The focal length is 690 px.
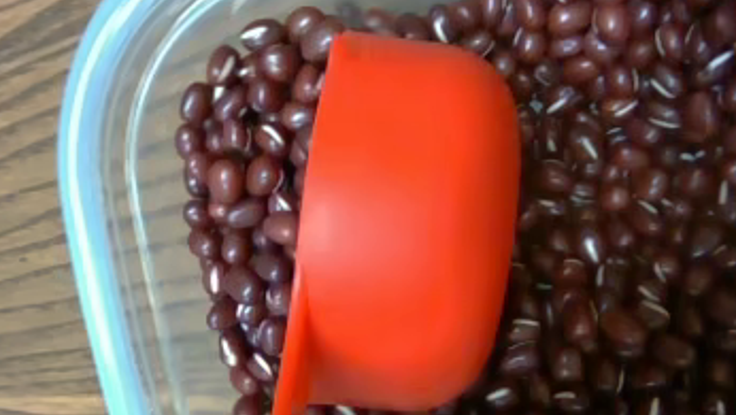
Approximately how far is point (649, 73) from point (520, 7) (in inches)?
0.99

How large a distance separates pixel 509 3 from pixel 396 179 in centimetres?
5.5

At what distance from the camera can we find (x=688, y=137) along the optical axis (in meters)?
0.13

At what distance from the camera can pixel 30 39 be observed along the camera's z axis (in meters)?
0.20

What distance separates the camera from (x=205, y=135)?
14.8 centimetres

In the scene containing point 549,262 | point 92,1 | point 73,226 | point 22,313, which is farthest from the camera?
point 22,313

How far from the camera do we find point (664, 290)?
5.07 inches

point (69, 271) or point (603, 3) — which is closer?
point (603, 3)

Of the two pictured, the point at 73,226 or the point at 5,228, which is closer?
the point at 73,226

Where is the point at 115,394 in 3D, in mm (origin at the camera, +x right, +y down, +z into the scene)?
(-43, 32, 111)

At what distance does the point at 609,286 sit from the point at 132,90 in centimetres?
9.1

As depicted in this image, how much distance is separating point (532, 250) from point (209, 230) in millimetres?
66

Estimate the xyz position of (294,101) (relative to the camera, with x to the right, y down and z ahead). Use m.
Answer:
(-0.015, -0.021, 0.137)

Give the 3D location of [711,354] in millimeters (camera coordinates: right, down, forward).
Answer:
(58, 25, 124)

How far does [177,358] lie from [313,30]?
108mm

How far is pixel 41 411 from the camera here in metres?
0.21

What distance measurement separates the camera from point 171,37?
4.31 inches

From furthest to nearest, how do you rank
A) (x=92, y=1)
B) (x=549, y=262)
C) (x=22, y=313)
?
(x=22, y=313)
(x=92, y=1)
(x=549, y=262)

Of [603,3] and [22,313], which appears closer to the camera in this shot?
[603,3]

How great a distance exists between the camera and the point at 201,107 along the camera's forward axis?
14.6cm

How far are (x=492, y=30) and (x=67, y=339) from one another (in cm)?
15.7

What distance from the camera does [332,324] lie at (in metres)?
0.10

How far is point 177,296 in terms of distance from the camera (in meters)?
0.19
